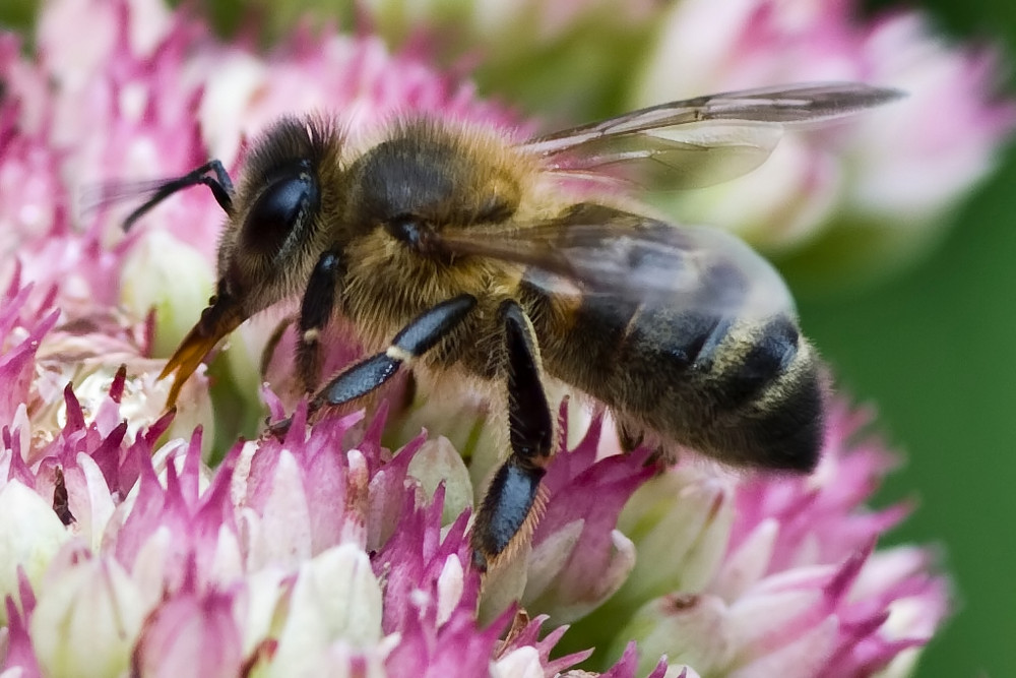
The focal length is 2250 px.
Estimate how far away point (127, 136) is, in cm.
5.5
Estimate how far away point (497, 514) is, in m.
0.044
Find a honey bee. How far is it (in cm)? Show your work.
Pixel: (533, 279)
Opposite edges: (125, 224), (789, 309)
Size in pixels = sqrt((789 - 125)^2 + (309 - 224)^2) = 669 px
Actual size: about 1.4 cm
Depth = focal length * actual size / size in pixels = 2250 * 1.4 / 669 = 4.7 cm
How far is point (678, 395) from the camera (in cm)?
4.6
